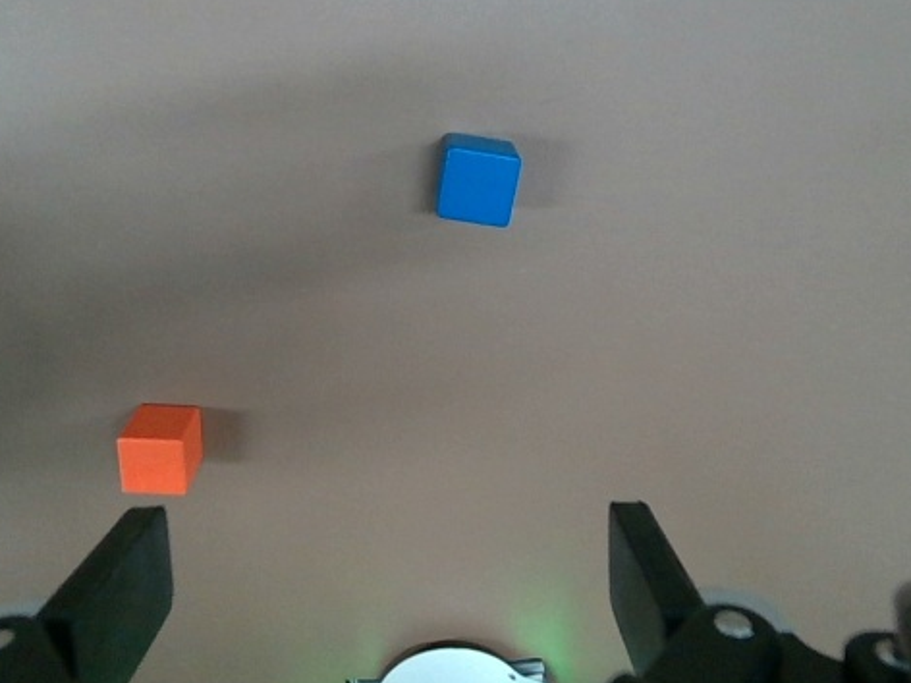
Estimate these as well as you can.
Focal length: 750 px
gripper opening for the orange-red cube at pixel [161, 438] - 6.2 cm.
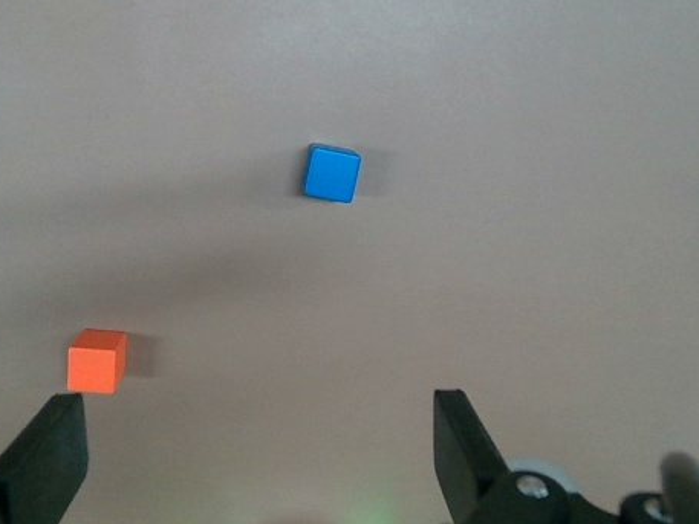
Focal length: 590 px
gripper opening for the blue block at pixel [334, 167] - 4.9 cm.
